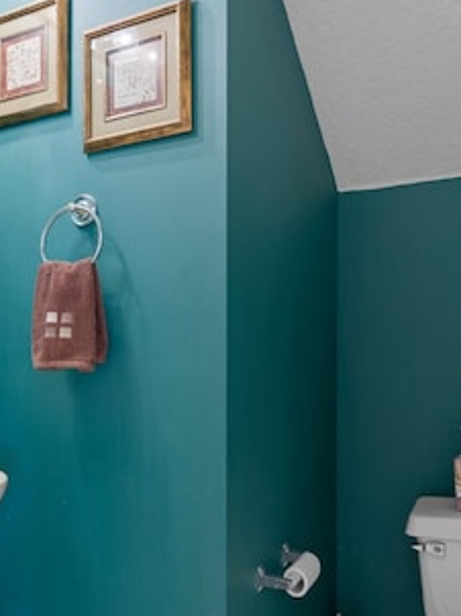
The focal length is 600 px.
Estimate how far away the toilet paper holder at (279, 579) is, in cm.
129.7
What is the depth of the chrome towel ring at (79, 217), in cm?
133.3
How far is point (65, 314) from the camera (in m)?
1.260
